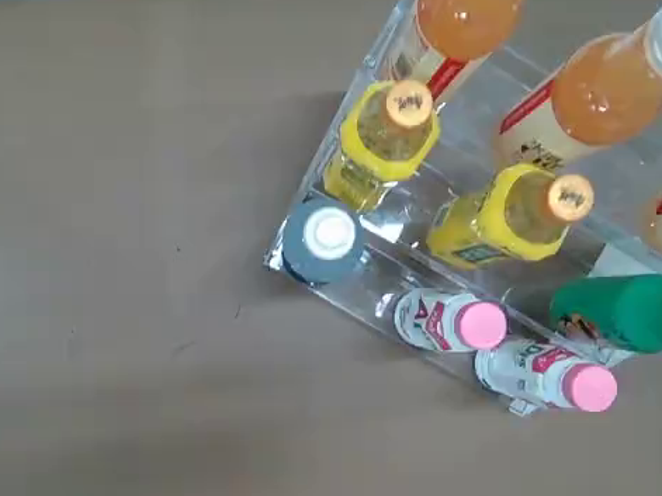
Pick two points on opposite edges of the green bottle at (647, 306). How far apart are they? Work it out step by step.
Actual size ~ 6.3 cm
Opposite edges: (647, 274), (647, 353)
Size in the image = 353 - 274 = 79 px
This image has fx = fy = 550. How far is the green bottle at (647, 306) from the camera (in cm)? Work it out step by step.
Distance from the camera = focal length * actual size / size in the image = 550 * 6.3 / 79 = 43.9 cm
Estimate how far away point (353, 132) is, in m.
0.37
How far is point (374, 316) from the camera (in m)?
0.64
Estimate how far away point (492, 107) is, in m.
0.44
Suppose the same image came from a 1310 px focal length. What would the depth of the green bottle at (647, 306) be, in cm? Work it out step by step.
Distance from the camera = focal length * actual size / size in the image = 1310 * 6.3 / 79 = 104.5 cm
